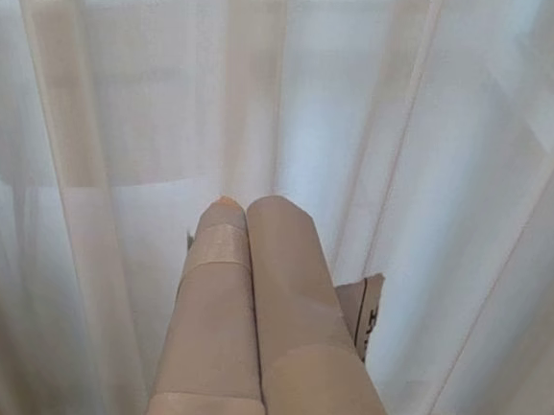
The camera sees the spot at pixel (471, 367) at a depth of 112.0 centimeters.
The distance between the lens and the spot at pixel (413, 282) is 93.2 centimeters.
The vector from the spot at pixel (408, 89) to the spot at pixel (471, 367) has a length of 66.6 centimeters.
Of the pair the spot at pixel (404, 401) and the spot at pixel (408, 89), the one farther out is the spot at pixel (404, 401).
The extra depth of the spot at pixel (463, 367) over the spot at pixel (471, 199) is 26.6 centimeters.
The range from the camera to the spot at pixel (520, 123) is 78.0 centimeters.
